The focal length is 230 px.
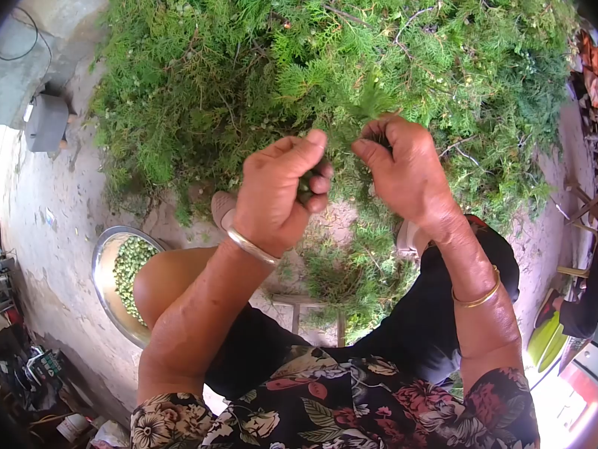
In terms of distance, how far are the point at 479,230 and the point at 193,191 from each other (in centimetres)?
73.0

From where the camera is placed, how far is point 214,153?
61.7cm

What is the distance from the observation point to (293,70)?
0.35m

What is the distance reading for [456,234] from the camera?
16.3 centimetres

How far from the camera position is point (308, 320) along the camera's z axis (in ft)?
2.27

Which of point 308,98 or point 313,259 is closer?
point 308,98

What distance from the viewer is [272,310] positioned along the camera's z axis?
700 mm

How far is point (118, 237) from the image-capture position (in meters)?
0.60

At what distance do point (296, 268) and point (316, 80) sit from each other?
0.51m

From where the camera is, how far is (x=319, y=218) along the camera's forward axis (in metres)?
0.66

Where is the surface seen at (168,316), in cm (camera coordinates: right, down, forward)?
(-13.7, 9.8, 20.0)

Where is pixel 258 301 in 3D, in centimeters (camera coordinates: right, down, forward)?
(-13.1, 24.8, 70.9)

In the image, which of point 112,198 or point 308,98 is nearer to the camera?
point 308,98

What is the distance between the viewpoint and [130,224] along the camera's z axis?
2.284 feet

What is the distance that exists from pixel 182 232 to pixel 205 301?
1.852 ft

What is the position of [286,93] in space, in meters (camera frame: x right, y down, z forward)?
(-0.025, -0.256, 0.398)

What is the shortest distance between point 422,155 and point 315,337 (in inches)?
27.75

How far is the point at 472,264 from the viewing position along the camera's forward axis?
0.16 meters

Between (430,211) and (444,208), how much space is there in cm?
1.5

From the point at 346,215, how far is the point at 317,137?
478 mm
